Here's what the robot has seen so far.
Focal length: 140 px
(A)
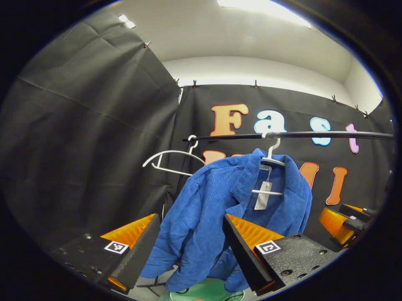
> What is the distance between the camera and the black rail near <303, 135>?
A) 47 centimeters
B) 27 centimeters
B
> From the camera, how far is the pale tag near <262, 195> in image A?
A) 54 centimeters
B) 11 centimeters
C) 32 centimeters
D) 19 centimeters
C
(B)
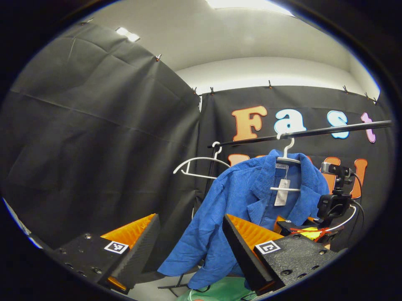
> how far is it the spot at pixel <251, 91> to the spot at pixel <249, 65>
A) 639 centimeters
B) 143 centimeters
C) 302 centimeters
B
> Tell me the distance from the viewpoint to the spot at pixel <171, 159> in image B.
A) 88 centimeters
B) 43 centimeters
A
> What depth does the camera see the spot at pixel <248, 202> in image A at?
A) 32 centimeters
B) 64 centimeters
A
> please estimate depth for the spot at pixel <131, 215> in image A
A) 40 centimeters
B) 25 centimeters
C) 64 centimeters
C
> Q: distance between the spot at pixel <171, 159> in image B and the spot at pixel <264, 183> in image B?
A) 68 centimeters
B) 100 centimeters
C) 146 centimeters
A
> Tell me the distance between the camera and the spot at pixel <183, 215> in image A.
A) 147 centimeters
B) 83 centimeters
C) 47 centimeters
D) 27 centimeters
D
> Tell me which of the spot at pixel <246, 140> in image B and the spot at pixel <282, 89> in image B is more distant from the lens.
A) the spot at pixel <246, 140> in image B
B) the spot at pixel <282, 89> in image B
B
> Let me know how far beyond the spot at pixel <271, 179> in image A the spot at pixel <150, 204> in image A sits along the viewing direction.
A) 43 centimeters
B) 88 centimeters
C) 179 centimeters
A
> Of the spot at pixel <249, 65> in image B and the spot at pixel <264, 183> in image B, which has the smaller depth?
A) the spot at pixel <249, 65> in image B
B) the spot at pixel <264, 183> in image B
B
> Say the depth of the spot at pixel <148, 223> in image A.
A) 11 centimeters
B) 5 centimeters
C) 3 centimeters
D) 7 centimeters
A
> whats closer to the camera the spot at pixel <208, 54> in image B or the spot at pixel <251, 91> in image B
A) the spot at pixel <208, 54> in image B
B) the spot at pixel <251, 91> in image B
B
